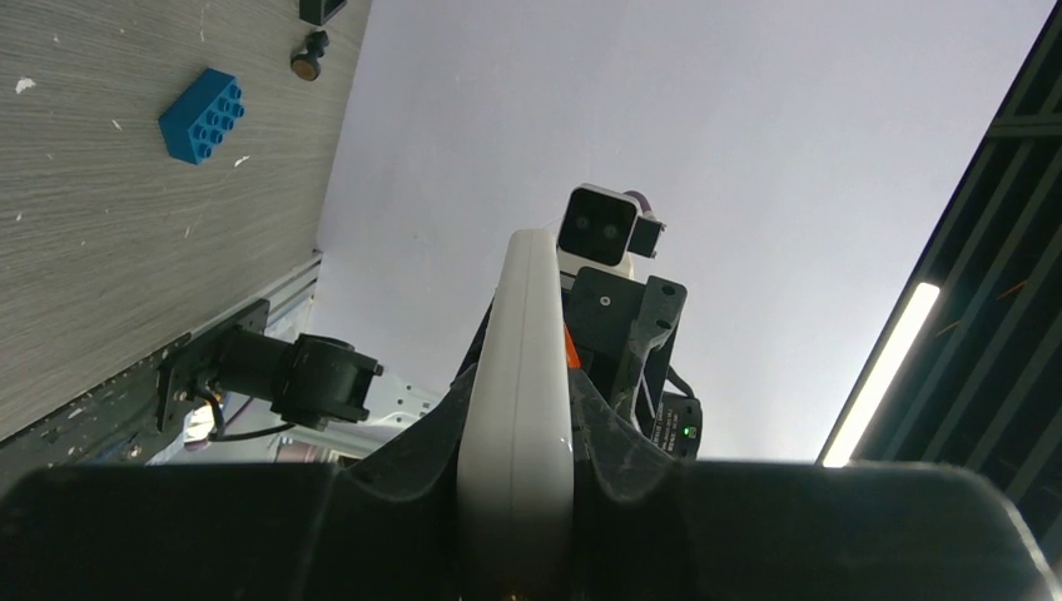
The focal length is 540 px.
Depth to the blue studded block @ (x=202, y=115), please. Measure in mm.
356 mm
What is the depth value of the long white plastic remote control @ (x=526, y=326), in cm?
10.3 cm
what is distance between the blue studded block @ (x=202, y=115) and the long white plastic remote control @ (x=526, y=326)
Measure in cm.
35.8 cm
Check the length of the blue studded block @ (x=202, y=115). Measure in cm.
7.1 cm
